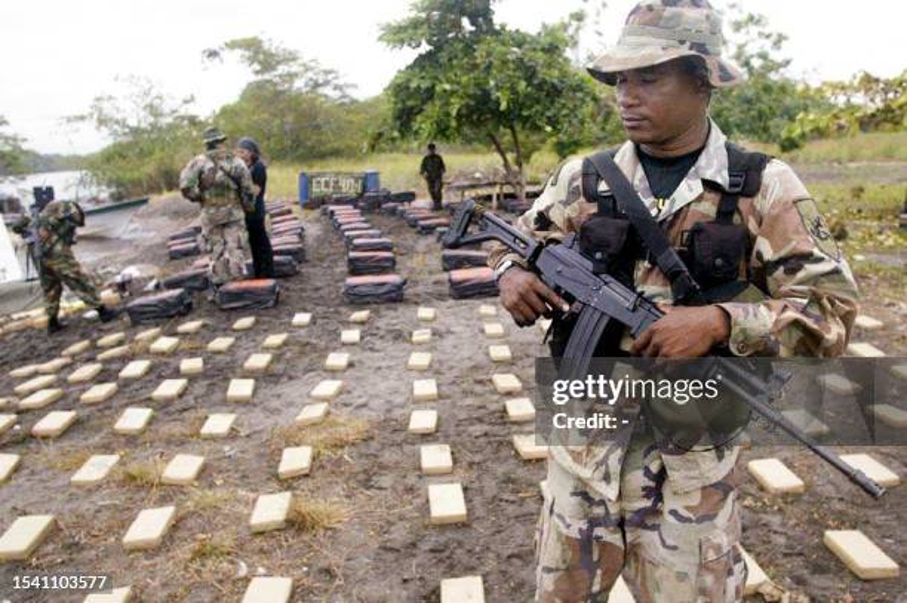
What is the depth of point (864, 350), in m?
4.707
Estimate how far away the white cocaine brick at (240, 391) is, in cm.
461.7
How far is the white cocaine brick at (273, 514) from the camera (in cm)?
309.2
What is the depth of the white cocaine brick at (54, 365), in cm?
563.1
